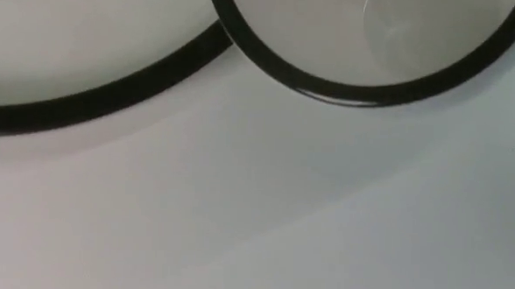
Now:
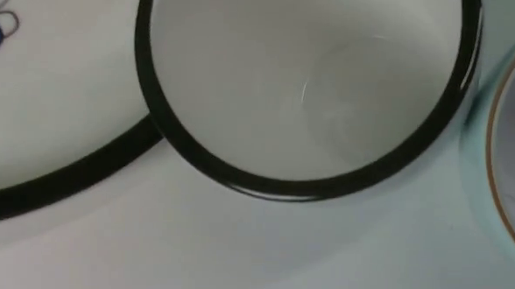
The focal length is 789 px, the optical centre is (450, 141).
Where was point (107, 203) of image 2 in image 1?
[172, 117]
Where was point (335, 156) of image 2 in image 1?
[397, 73]
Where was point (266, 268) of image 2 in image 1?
[328, 185]
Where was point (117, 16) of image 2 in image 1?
out of view
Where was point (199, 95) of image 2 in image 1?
[265, 2]
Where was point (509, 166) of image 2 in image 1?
out of view
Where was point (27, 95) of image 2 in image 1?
[92, 7]
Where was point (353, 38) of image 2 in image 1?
out of view
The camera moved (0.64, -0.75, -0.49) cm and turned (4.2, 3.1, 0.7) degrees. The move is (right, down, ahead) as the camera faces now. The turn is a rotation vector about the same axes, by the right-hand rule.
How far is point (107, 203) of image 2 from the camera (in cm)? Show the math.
In image 1: (172, 117)
Lens distortion: small
Without the rotation = (172, 117) rotated by (-4.2, -3.1, -0.7) degrees = (123, 179)
Shift in y = 179 − 203 = -24 px
Pixels from centre = 179 − 141 = 38 px
Depth = (focal length × move down − pixels from centre × move ahead) / shift = (789 × (-0.75) − 38 × (-0.49)) / (-24) = (-591.75 − (-18.62)) / (-24) = -573.13 / (-24) = 23.9 cm
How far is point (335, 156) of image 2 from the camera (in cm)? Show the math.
In image 1: (397, 73)
Lens distortion: small
Without the rotation = (397, 73) rotated by (-4.2, -3.1, -0.7) degrees = (354, 132)
Shift in y = 132 − 156 = -24 px
Pixels from centre = 132 − 141 = -9 px
Depth = (focal length × move down − pixels from centre × move ahead) / shift = (789 × (-0.75) − (-9) × (-0.49)) / (-24) = (-591.75 − 4.41) / (-24) = -596.16 / (-24) = 24.8 cm
